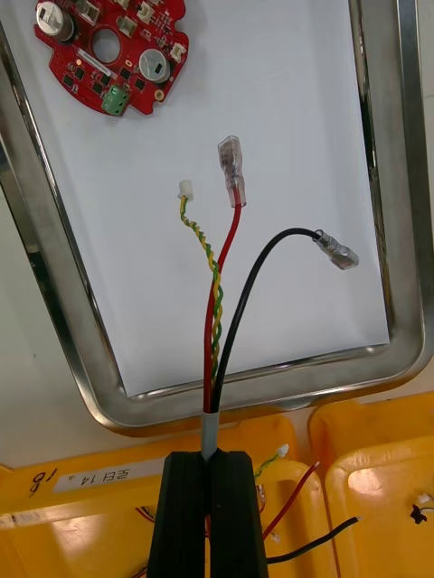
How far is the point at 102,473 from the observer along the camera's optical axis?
0.908 feet

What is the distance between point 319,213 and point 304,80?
86 mm

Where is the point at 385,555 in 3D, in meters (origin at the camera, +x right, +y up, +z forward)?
(0.167, -0.253, 0.334)

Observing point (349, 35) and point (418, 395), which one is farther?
point (418, 395)

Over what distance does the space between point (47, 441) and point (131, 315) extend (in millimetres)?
146

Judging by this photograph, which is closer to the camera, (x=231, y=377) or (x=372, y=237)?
(x=372, y=237)

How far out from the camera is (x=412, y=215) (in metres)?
0.22

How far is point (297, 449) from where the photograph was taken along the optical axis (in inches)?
11.86

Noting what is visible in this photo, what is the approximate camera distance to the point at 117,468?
10.98 inches

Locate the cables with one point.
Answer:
(216, 343)

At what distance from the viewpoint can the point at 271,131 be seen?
9.26 inches

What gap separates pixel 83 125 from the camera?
0.24m

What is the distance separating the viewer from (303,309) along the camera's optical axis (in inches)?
10.62

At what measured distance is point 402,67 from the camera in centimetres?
19.9

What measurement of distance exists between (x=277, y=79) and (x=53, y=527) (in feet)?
1.38

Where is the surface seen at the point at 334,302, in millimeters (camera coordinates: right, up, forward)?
(94, -11, 268)

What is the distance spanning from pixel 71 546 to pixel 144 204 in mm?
330
